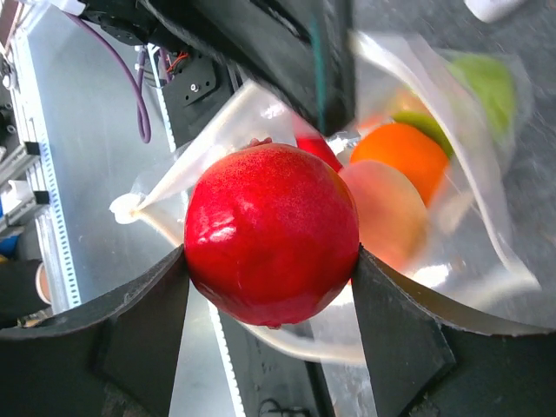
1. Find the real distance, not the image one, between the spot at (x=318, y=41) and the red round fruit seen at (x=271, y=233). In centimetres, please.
About 6.4 cm
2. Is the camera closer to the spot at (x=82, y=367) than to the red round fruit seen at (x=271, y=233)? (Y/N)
Y
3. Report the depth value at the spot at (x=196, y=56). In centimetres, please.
About 45.0 cm
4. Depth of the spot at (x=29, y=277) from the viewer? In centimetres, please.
About 78.5 cm
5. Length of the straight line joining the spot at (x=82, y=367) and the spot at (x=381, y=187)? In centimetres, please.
About 17.8 cm
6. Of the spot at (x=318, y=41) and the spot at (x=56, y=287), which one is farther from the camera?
The spot at (x=56, y=287)
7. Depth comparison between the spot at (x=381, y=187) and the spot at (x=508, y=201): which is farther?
The spot at (x=508, y=201)
